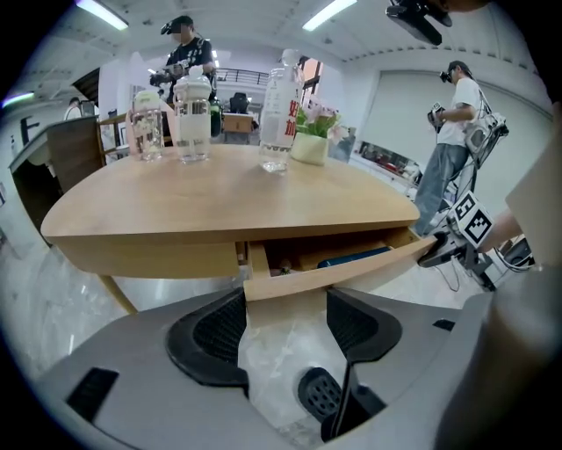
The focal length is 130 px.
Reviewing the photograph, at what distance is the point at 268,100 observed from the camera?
173mm

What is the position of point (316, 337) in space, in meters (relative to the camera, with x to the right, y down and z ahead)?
(0.113, 0.407, 0.377)

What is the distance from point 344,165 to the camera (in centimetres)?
46.2

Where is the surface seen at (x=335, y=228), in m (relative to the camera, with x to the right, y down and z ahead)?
(0.054, 0.005, 0.137)

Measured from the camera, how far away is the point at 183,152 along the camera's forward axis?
0.719 ft

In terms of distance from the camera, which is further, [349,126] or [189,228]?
[349,126]

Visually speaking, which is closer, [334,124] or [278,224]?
[278,224]

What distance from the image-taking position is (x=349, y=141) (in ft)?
8.118

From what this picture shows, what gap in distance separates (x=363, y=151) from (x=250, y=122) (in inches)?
100.13

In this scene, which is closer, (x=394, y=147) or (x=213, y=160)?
(x=213, y=160)

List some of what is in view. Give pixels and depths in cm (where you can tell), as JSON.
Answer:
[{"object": "smaller glass", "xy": [146, 123]}, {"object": "lidded jar", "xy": [193, 123], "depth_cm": 19.2}, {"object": "table", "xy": [220, 207], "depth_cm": 12.3}, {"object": "clear bottle", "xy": [279, 119]}]

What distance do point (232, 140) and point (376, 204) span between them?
3272mm

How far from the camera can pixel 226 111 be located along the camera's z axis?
2755mm

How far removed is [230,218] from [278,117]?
0.185m

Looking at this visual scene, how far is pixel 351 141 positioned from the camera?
2.496m

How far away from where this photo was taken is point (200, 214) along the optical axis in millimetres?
110

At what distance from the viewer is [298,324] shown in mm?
410

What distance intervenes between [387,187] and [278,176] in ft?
1.180
